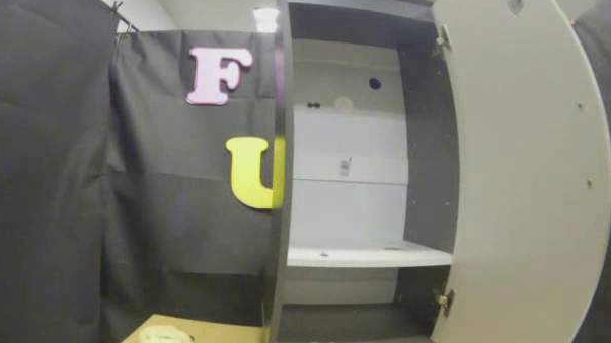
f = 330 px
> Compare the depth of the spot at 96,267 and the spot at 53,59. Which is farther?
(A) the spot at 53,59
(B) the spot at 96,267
B
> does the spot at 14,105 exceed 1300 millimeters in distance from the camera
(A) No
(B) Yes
A
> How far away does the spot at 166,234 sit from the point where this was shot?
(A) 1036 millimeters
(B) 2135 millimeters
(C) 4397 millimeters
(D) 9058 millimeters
A
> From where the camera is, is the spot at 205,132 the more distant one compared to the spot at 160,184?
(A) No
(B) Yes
B
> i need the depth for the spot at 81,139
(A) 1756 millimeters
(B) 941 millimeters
B
